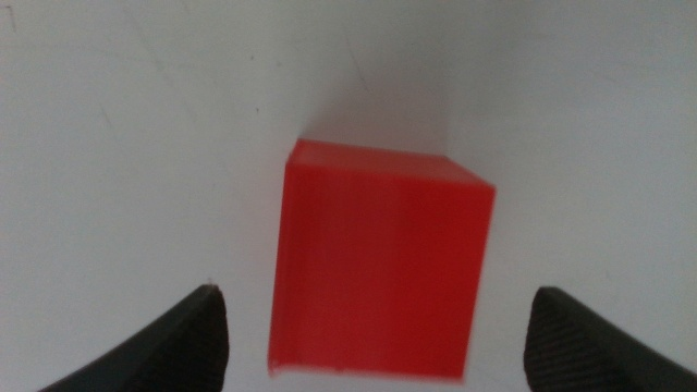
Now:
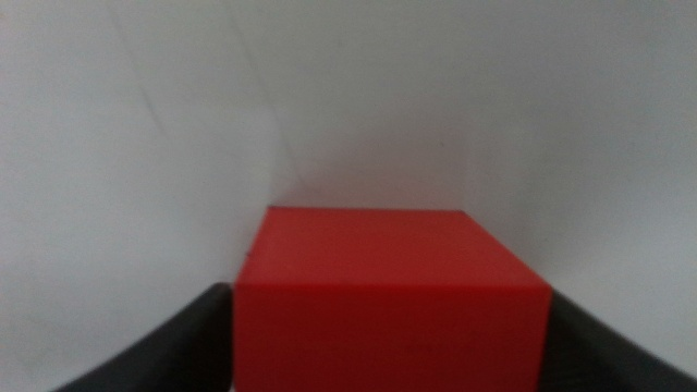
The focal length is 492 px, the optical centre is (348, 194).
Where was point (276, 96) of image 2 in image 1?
out of view
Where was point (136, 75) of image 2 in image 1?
out of view
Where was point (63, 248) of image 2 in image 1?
out of view
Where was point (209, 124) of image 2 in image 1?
out of view
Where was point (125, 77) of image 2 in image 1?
out of view
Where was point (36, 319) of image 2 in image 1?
out of view
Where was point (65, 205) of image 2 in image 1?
out of view
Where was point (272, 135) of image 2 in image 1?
out of view
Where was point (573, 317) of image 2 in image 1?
on the gripper
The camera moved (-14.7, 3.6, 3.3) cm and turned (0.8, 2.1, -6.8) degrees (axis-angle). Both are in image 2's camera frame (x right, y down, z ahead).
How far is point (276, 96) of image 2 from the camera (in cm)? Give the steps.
Match in image 1: out of view, so can't triangulate
Depth by eye ≈ 11.9 cm
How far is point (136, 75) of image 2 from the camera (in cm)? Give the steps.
Match in image 1: out of view, so can't triangulate
Depth by eye ≈ 11.6 cm
